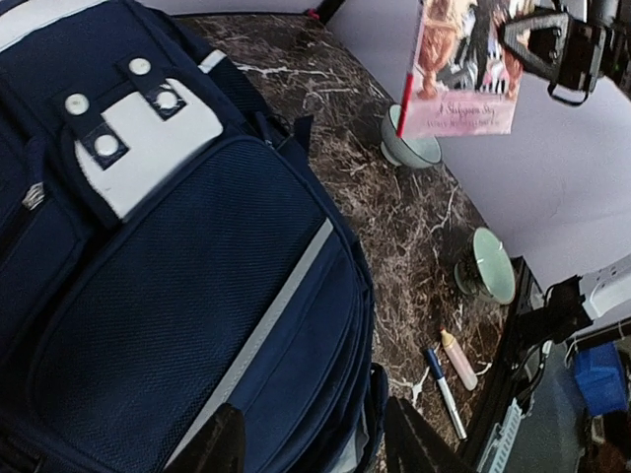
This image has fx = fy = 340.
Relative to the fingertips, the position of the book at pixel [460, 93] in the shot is higher.
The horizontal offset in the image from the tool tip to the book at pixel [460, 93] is 11.1 centimetres to the right.
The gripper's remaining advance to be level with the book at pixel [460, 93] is 18.2 centimetres.
